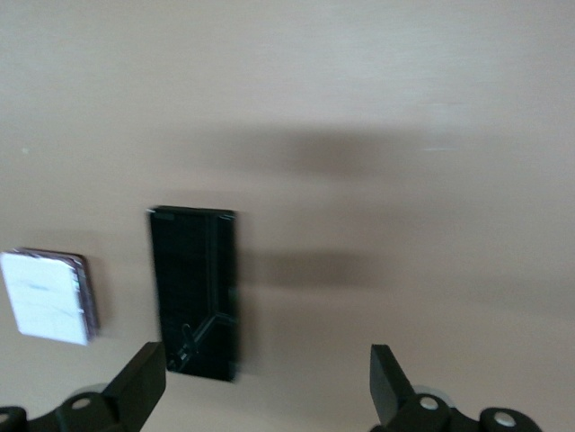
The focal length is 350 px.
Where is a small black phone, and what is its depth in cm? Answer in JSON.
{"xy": [192, 238], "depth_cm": 27.6}
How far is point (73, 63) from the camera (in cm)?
25.5
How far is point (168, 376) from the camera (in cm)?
33.9
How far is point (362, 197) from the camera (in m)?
0.253
